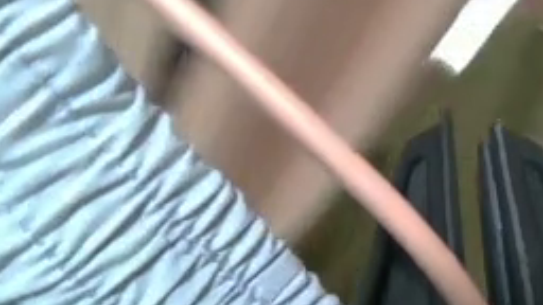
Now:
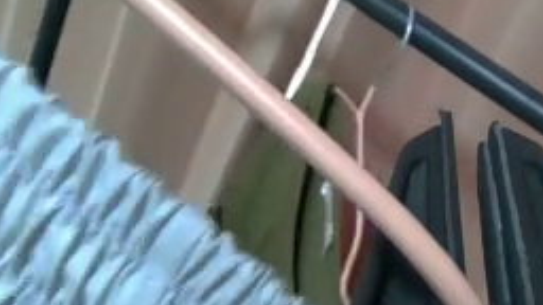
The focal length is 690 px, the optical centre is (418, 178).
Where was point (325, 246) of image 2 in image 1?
hidden
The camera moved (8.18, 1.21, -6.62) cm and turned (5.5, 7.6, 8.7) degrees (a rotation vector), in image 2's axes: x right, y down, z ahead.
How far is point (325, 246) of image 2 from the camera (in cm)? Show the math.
Same point in image 1: hidden, so can't triangulate
Depth ≈ 47.5 cm
